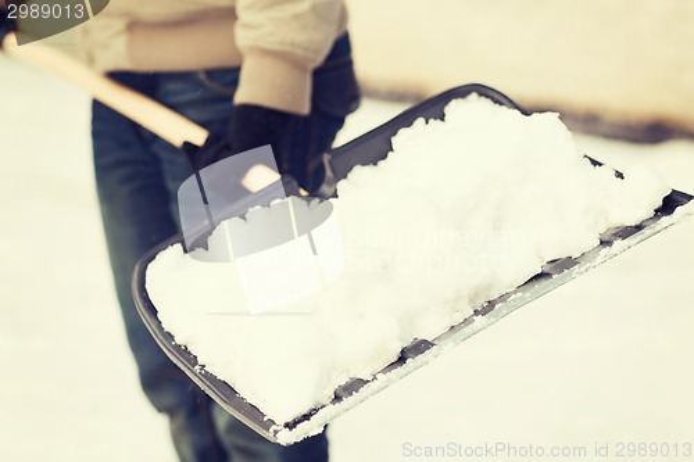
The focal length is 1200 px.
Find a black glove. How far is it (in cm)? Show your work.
Location: (247, 136)
Edge pixels: (186, 153), (296, 117)
Apparent span = √((296 − 186)² + (153 − 117)²) = 116 px
True span ≈ 14.8 cm
Depth = focal length × true span / apparent span = 1200 × 14.8 / 116 = 153.1 cm
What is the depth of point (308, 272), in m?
1.32
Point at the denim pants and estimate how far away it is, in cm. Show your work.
Location: (154, 219)
Edge pixels: (188, 461), (196, 74)
Apparent span = √((196 − 188)² + (461 − 74)²) = 387 px
True span ≈ 52.6 cm
Depth = focal length × true span / apparent span = 1200 × 52.6 / 387 = 163.1 cm
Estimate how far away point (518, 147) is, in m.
1.38
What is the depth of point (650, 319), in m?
1.90
